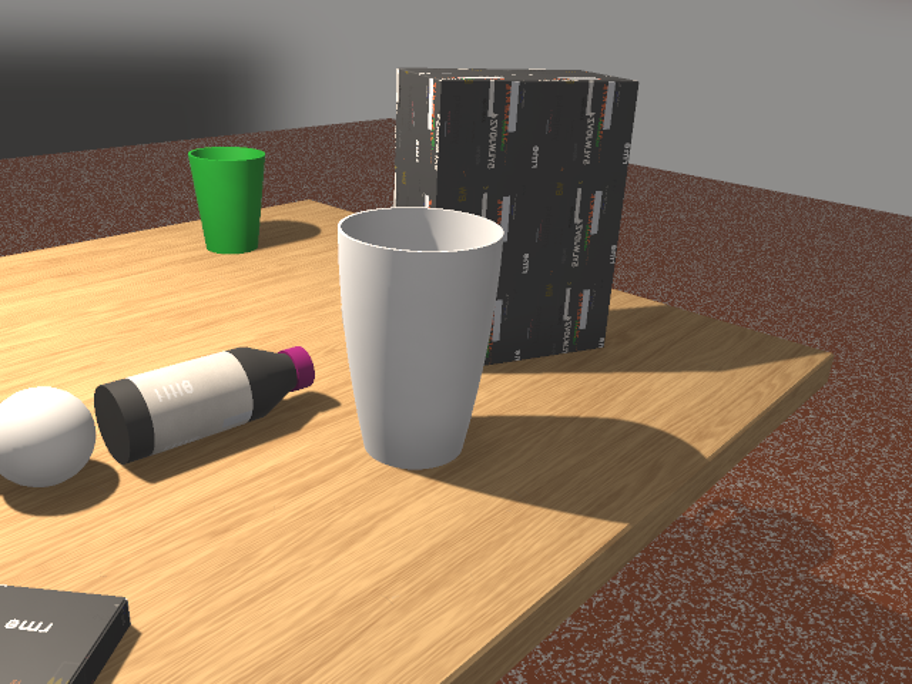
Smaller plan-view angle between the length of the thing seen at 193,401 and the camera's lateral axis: 44 degrees
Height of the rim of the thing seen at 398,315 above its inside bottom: 14.3 centimeters
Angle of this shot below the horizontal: 23 degrees
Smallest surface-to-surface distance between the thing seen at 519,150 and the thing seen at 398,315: 5.6 centimeters
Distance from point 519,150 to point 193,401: 28.6 centimeters
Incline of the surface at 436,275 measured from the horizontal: 89 degrees
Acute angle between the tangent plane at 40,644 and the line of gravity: 90 degrees
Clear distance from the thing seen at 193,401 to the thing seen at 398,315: 4.7 centimeters
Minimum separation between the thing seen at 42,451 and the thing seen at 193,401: 0.9 centimeters
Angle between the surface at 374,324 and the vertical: 5 degrees
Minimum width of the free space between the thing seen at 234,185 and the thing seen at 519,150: 26.1 centimeters
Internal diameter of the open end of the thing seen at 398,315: 9.4 centimeters
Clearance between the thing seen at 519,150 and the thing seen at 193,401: 9.8 centimeters
